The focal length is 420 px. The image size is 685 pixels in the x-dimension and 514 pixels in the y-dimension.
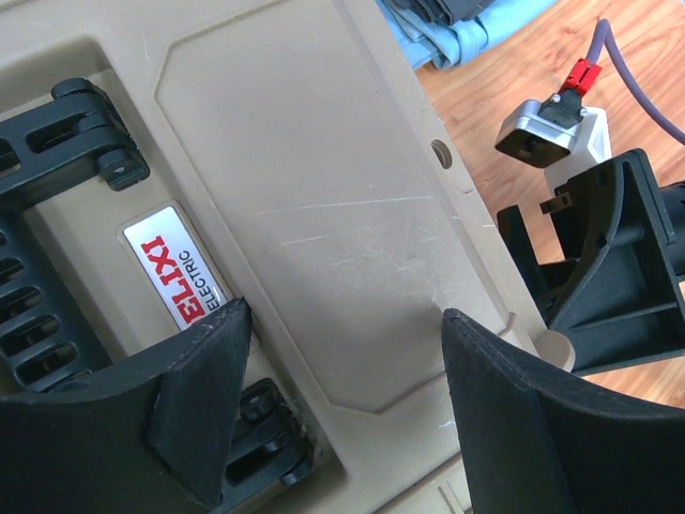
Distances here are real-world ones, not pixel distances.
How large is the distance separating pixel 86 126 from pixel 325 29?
8.9 centimetres

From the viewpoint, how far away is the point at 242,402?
0.139 metres

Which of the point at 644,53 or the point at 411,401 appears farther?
the point at 644,53

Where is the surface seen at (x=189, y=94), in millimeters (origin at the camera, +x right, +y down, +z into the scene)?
(-52, -55, 137)

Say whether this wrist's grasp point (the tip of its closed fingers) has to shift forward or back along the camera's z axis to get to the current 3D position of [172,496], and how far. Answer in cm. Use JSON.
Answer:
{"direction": "back", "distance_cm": 6.7}

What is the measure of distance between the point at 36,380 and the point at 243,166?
0.090m

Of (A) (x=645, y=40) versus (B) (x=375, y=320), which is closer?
(B) (x=375, y=320)

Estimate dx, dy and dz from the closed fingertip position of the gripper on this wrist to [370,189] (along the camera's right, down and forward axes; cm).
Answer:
(0.9, -4.5, 0.3)

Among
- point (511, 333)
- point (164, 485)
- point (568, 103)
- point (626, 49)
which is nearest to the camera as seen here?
point (164, 485)

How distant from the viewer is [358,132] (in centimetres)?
15.3

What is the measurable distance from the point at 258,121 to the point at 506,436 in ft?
0.397

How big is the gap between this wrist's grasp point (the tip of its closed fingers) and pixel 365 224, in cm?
3.2

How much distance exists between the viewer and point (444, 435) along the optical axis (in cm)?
15.0

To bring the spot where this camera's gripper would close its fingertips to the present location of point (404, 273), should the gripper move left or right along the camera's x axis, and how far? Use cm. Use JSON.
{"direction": "right", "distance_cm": 2.1}

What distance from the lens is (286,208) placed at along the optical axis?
145 mm

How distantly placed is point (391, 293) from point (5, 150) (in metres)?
0.129

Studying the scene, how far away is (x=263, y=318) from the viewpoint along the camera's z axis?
0.140m

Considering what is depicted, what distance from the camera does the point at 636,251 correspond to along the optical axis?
0.699 ft

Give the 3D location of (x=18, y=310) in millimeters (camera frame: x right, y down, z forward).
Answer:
(-98, 15, 123)

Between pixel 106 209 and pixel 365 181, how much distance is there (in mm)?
88

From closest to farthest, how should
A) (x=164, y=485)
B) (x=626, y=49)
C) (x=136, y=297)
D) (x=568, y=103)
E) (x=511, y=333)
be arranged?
(x=164, y=485), (x=136, y=297), (x=511, y=333), (x=568, y=103), (x=626, y=49)

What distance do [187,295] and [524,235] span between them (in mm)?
260

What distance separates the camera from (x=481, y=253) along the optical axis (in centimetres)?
16.6

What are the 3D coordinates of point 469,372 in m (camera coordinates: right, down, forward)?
(0.032, 0.030, 0.111)

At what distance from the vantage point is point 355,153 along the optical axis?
152 mm

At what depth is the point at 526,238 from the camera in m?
0.317
